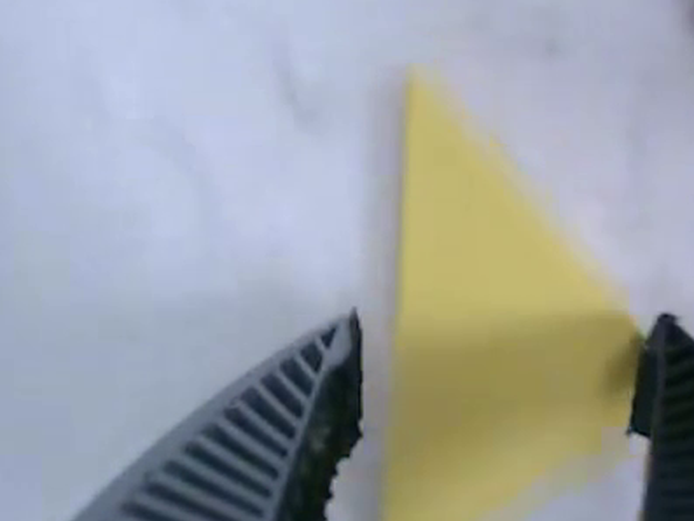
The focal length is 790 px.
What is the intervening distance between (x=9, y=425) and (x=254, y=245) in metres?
0.064

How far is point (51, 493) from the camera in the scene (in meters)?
0.166

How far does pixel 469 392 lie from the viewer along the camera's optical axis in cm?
13.7

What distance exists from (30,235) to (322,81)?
5.9 cm

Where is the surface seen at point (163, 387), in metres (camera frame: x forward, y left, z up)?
(0.152, 0.034, -0.023)

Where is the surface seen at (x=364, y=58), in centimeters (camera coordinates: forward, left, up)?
(12.1, -0.3, 3.1)

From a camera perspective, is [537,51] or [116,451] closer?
[537,51]

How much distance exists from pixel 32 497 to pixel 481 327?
0.323 ft

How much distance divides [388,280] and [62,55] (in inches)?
2.53

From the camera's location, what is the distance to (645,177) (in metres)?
0.123

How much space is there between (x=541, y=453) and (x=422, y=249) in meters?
0.043

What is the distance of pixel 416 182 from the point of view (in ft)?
0.420

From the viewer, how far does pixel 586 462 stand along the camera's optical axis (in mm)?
141

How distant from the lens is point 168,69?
0.414 feet

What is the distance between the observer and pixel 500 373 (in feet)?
0.442

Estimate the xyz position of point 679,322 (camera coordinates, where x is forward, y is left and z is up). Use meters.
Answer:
(0.132, -0.056, -0.011)

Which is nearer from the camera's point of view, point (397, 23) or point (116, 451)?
point (397, 23)

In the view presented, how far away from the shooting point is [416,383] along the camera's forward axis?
139mm

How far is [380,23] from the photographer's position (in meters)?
0.119

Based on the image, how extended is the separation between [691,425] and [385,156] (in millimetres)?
60
